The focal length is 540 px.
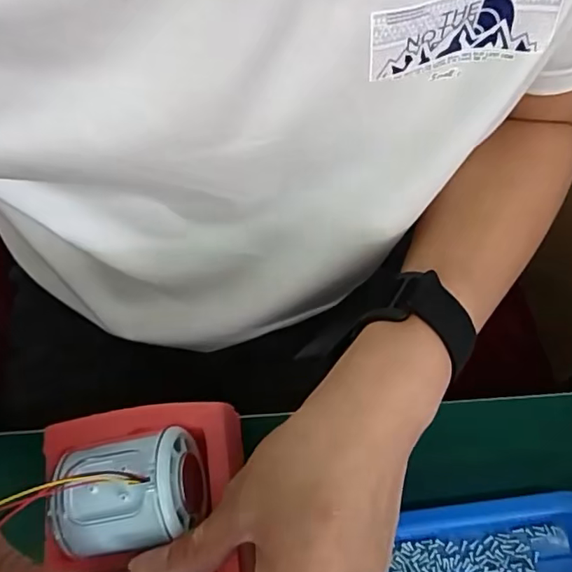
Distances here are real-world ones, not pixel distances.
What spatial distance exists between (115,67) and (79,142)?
0.149ft

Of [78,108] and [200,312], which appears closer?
[78,108]

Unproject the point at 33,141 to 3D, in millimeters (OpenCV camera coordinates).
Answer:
(-96, -54, 229)

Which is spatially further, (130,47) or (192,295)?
(192,295)

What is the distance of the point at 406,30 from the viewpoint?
19.2 cm

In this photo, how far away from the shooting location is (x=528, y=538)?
27.0cm

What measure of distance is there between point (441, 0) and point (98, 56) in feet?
0.373

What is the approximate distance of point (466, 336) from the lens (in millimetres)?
251

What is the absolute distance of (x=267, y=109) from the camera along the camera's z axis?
216 mm

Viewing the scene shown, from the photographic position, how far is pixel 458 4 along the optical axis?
7.39 inches

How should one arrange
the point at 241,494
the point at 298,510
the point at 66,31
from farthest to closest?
the point at 241,494
the point at 298,510
the point at 66,31

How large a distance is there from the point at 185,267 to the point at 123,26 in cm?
17.5

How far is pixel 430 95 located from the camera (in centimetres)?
22.7

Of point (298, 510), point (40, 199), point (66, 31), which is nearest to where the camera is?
point (66, 31)

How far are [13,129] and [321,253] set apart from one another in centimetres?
15.1

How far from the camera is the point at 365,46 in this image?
0.641ft

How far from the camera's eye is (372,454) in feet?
0.699

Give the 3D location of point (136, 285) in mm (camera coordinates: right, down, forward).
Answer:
(-96, 2, 372)

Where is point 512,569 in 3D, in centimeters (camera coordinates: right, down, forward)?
(12.3, 15.4, 26.5)

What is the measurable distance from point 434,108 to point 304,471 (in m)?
0.160

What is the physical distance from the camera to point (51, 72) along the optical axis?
19.7 centimetres

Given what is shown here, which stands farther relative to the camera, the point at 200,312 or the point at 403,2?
the point at 200,312

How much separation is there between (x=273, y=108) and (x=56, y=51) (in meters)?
0.073
